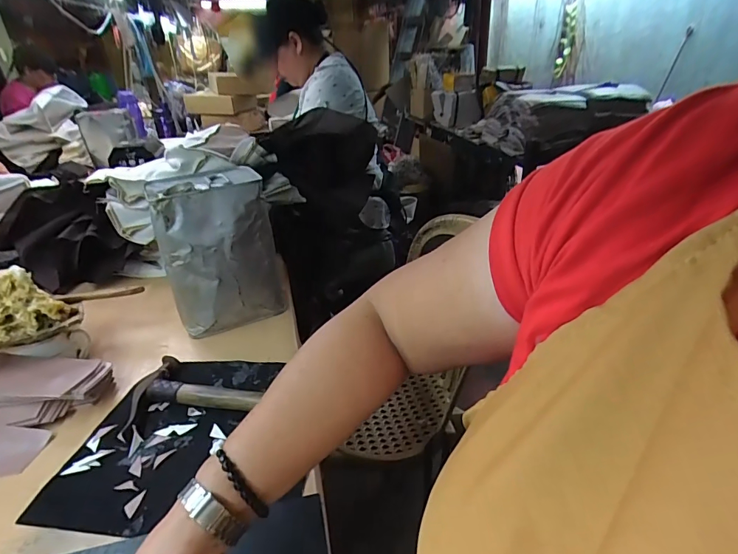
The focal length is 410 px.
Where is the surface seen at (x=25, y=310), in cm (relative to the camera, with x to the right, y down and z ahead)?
(-43.2, 4.2, 52.2)

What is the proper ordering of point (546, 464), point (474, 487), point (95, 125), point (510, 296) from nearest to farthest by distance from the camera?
1. point (546, 464)
2. point (474, 487)
3. point (510, 296)
4. point (95, 125)

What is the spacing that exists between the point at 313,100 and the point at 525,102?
125.7 cm

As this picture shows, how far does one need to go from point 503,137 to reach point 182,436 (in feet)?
6.779

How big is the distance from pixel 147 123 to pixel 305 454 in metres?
1.773

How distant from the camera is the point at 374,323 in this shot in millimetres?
336

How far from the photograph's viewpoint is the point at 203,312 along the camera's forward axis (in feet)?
2.038

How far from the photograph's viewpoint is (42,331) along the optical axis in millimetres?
525

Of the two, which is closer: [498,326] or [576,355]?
[576,355]

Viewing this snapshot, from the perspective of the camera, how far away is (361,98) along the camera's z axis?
3.755ft

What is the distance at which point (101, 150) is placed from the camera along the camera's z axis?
4.500 ft

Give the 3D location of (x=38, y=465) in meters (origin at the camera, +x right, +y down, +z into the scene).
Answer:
(-0.355, 0.202, 0.445)

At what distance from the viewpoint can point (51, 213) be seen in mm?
793

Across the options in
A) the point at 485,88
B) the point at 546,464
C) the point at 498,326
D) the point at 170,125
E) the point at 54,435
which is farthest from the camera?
the point at 485,88

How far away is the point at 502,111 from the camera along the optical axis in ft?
6.982

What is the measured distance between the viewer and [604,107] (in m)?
1.895

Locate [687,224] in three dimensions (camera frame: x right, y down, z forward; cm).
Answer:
(12.3, -2.0, 16.0)

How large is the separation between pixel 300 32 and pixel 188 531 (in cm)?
116.4

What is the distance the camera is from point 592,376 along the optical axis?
165mm

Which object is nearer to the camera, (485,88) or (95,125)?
(95,125)

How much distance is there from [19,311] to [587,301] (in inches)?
24.91

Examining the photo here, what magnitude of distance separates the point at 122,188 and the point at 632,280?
823 mm

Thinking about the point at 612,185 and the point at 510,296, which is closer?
the point at 612,185
